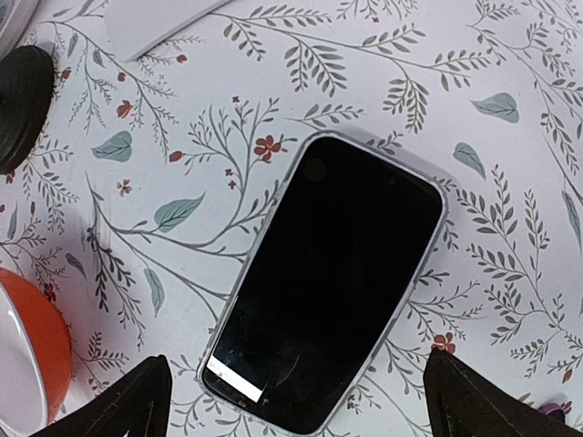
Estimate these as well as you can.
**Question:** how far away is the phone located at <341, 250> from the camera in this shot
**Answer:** 13.8 cm

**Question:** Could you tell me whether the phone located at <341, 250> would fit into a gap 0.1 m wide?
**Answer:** yes

